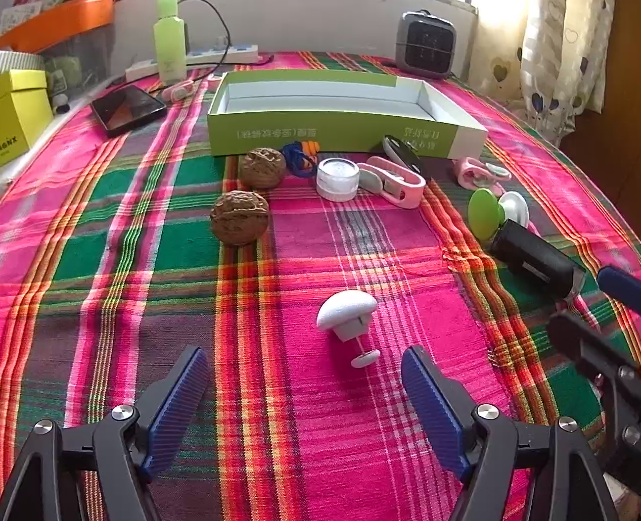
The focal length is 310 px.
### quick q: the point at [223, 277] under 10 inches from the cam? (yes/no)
yes

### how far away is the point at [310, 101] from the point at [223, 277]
Roughly 10.1 inches in a straight line.

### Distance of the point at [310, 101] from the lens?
Its depth is about 12.4 inches.

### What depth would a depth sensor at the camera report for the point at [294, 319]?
It's 5.3 inches away.

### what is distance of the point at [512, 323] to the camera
Its depth is about 5.6 inches.

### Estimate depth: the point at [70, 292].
That's 5.1 inches.

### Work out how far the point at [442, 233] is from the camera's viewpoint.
That's 7.1 inches.

